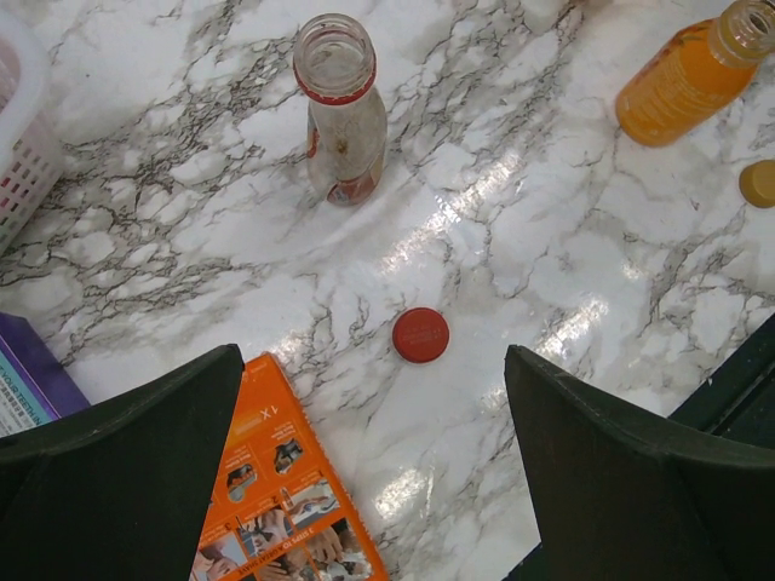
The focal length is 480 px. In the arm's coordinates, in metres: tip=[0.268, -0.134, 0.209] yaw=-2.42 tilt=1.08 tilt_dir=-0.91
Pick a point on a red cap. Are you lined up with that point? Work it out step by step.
Red cap: at (420, 332)
Going straight down, the gripper lands at: (351, 378)
Offset right in the image ~ 0.048 m
Offset up in the image ~ 0.032 m
Image right, in the arm's axes = (cos(yaw), sin(yaw)) = (cos(-2.42), sin(-2.42)) = (-0.751, -0.661)
Image up, in the arm's axes = (-sin(yaw), cos(yaw)) = (0.661, -0.751)
Move = offset right * image right + offset up * image up = 0.048 * (-0.751, -0.661) + 0.032 * (0.661, -0.751) = (-0.015, -0.056) m
Goal = tip + move = (0.268, -0.134) + (-0.015, -0.056) = (0.253, -0.190) m
Distance to move = sqrt((-0.015)**2 + (-0.056)**2) = 0.058 m
Lined up (within 0.02 m)? 0.058 >= 0.02, so no
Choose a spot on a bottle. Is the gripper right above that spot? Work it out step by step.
Bottle: at (700, 72)
Going straight down, the gripper lands at: (351, 378)
Offset right in the image ~ 0.231 m
Offset up in the image ~ 0.202 m
Image right, in the arm's axes = (cos(yaw), sin(yaw)) = (cos(-2.42), sin(-2.42)) = (-0.751, -0.661)
Image up, in the arm's axes = (-sin(yaw), cos(yaw)) = (0.661, -0.751)
Move = offset right * image right + offset up * image up = 0.231 * (-0.751, -0.661) + 0.202 * (0.661, -0.751) = (-0.040, -0.304) m
Goal = tip + move = (0.268, -0.134) + (-0.040, -0.304) = (0.228, -0.438) m
Distance to move = sqrt((-0.040)**2 + (-0.304)**2) = 0.307 m
Lined up (within 0.02 m)? 0.307 >= 0.02, so no
